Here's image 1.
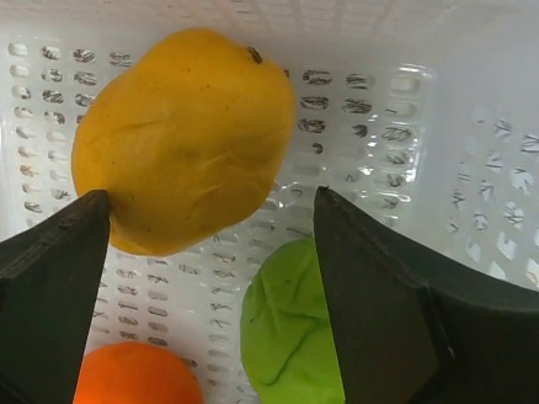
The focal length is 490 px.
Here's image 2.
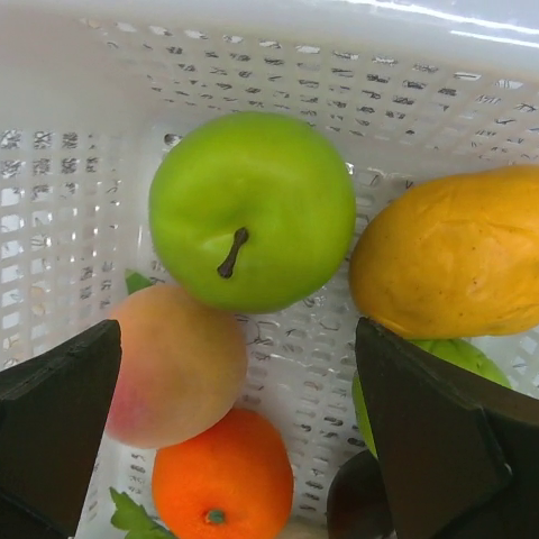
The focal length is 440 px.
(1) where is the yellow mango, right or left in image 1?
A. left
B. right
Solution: A.
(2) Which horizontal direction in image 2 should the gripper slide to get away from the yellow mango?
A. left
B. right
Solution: A.
